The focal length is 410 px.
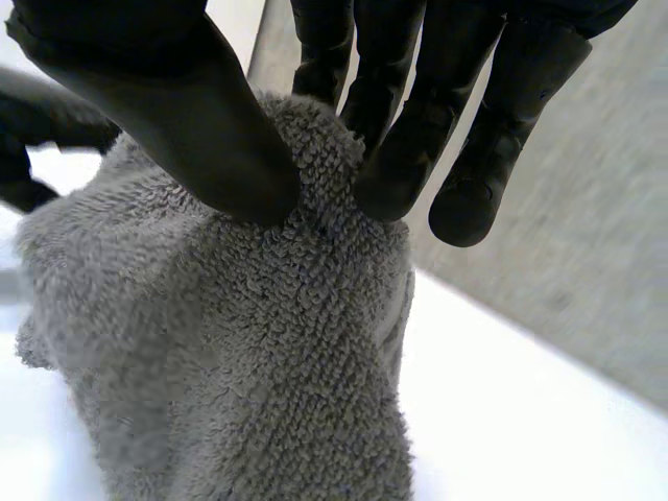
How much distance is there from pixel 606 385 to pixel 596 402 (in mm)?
75

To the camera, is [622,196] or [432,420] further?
[622,196]

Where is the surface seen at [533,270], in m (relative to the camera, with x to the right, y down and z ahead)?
(0.316, 0.037, 0.636)

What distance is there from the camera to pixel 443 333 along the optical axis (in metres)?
0.55

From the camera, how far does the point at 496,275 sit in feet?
2.20

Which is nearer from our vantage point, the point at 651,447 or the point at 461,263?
the point at 651,447

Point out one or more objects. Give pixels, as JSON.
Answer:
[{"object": "towel", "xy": [239, 355]}]

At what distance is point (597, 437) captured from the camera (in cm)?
44.3

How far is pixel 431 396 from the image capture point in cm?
41.0

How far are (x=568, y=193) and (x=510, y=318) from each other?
21.3 centimetres

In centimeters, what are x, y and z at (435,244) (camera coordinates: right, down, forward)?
(18.7, -0.4, 72.9)

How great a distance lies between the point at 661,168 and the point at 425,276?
14.34 inches

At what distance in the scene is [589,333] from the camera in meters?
0.60

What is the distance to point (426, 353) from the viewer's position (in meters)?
0.48

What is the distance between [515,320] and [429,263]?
0.17 m

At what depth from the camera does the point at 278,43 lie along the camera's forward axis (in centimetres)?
89.5

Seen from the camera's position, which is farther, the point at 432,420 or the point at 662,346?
the point at 662,346

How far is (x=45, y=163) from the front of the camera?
24.58 inches
